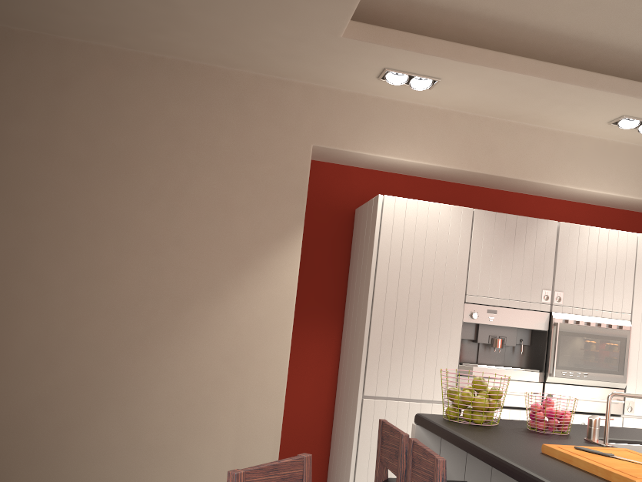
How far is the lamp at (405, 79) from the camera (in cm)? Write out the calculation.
Edges: (380, 75), (433, 85)
Actual size ~ 34.0 cm
Size in the image = sqrt((433 - 380)**2 + (85 - 75)**2) = 54 px
Focal length ~ 680 px
Distance = focal length * actual size / size in the image = 680 * 34.0 / 54 = 428.1 cm
